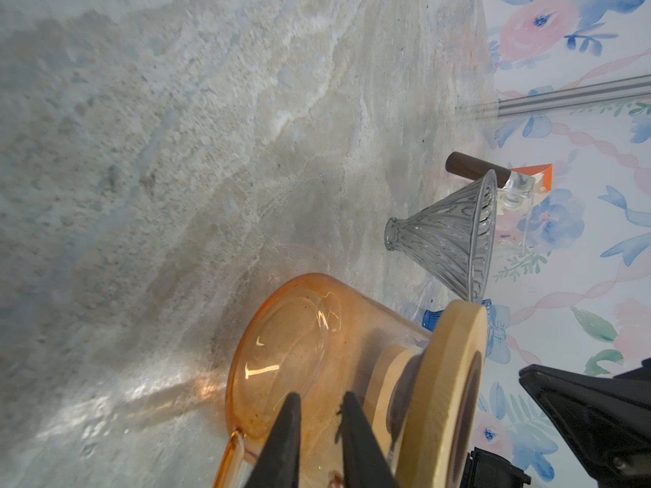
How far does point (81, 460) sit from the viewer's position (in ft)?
0.30

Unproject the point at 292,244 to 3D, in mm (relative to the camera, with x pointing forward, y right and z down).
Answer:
(166, -20, 1)

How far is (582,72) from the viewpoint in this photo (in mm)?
639

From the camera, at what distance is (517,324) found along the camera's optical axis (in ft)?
2.36

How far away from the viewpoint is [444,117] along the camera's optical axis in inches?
15.10

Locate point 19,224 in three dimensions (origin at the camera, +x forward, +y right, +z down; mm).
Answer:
(76, -87, -5)

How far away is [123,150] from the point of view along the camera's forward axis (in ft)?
0.31

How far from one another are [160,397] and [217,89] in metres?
0.12

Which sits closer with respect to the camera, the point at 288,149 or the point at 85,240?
the point at 85,240

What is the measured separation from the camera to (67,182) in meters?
0.08

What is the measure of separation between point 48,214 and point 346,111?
172mm

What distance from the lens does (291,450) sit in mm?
68

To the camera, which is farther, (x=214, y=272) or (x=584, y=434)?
(x=584, y=434)

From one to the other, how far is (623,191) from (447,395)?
0.86 meters

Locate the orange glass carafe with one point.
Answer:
[296, 338]

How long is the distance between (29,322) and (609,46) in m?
0.91

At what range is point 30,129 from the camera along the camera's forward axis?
0.251 ft

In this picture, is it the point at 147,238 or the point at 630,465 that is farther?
the point at 630,465
